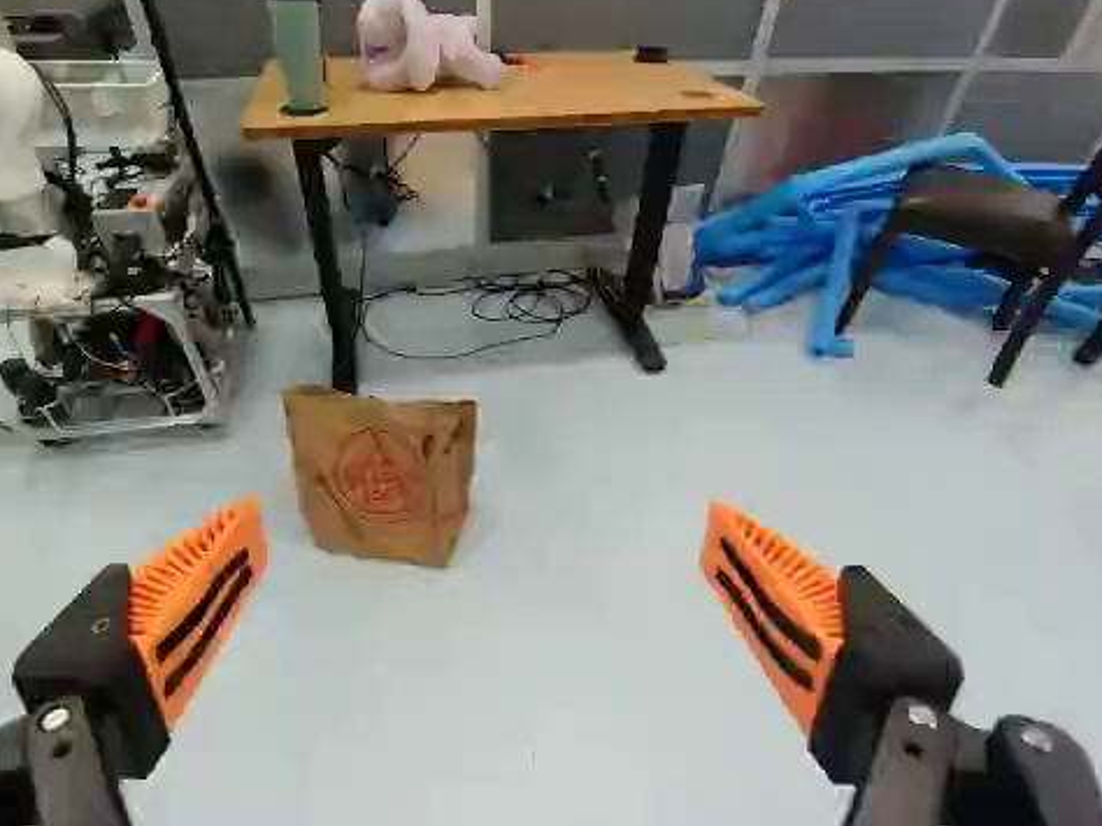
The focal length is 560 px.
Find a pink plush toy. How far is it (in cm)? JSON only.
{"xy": [424, 43], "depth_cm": 113.2}
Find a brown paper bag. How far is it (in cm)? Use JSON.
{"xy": [380, 475], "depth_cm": 107.7}
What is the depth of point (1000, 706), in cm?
93.0
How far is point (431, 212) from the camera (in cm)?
176.9
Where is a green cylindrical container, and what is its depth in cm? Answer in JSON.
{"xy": [296, 47], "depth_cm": 102.8}
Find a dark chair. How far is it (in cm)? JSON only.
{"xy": [989, 222], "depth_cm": 139.6}
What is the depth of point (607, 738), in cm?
89.6
